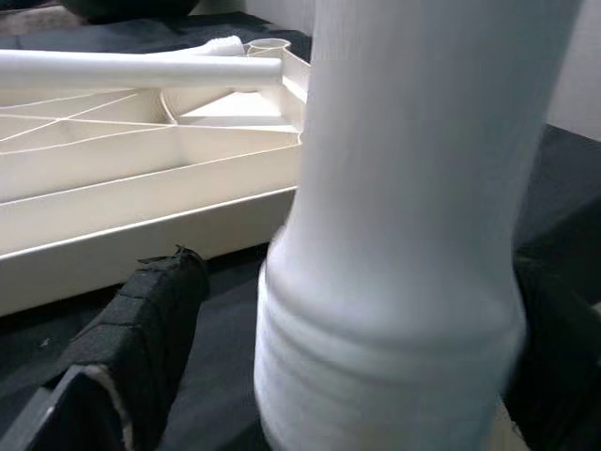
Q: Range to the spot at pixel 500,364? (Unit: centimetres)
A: 6.9 cm
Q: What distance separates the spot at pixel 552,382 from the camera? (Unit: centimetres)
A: 6.6 cm
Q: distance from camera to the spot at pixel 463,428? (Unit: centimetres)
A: 7.1 cm
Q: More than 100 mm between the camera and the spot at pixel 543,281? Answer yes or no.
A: no
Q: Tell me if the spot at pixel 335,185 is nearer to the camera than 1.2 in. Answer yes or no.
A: no
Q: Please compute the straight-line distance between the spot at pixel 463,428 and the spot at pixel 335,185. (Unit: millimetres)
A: 51 mm
